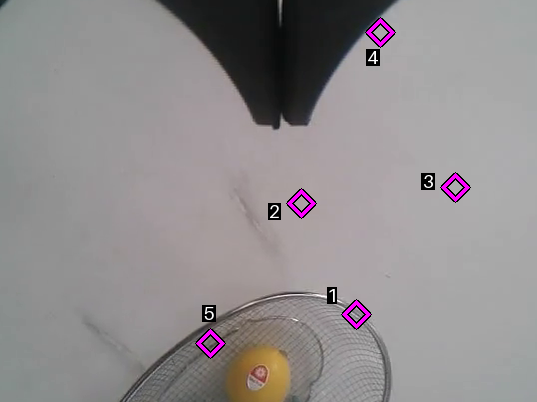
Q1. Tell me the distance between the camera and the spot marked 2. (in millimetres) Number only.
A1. 470

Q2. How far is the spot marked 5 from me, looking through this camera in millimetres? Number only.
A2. 476

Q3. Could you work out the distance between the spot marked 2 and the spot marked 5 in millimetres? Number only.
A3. 162

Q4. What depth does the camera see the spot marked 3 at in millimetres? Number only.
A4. 492

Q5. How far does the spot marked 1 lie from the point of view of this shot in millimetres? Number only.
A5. 432

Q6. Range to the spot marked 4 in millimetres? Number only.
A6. 443

